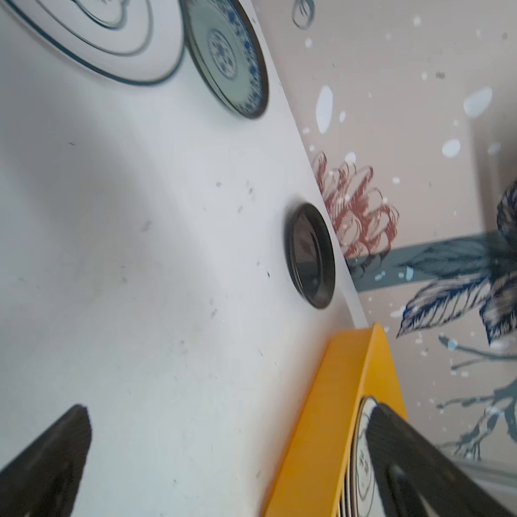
### How far off are the gripper fingertips from the small black plate at (310, 255)?
38.2 centimetres

### How far should the hand move laterally to line up with the top plate at (121, 36)?
8.4 centimetres to the left

